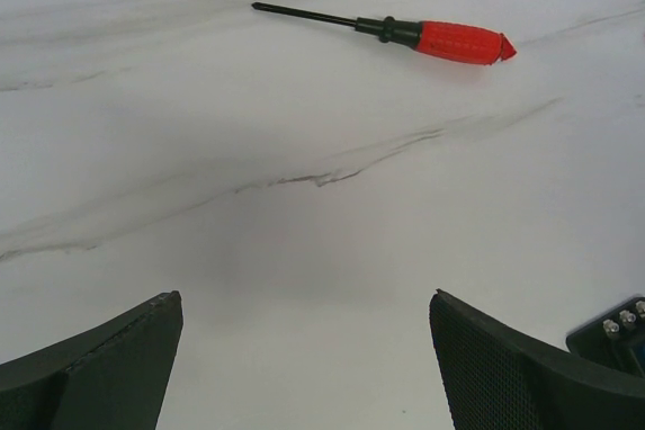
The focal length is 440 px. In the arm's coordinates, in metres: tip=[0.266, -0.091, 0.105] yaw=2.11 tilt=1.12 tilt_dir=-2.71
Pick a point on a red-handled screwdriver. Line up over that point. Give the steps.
Red-handled screwdriver: at (448, 41)
Where the gripper would land: (255, 316)
Error right in the image ≈ 0.119 m
Error up in the image ≈ 0.178 m
Image right, in the arm's axes = (cos(yaw), sin(yaw)) = (cos(2.11), sin(2.11)) = (-0.513, 0.858)
Image up, in the arm's axes = (-sin(yaw), cos(yaw)) = (-0.858, -0.513)
Move = error right * image right + error up * image up = 0.119 * (-0.513, 0.858) + 0.178 * (-0.858, -0.513) = (-0.214, 0.011) m
Goal = tip + move = (0.266, -0.091) + (-0.214, 0.011) = (0.052, -0.080) m
Distance to move = sqrt((-0.214)^2 + 0.011^2) = 0.214 m
Lined up before moving (within 0.02 m)? 0.214 >= 0.02, so no
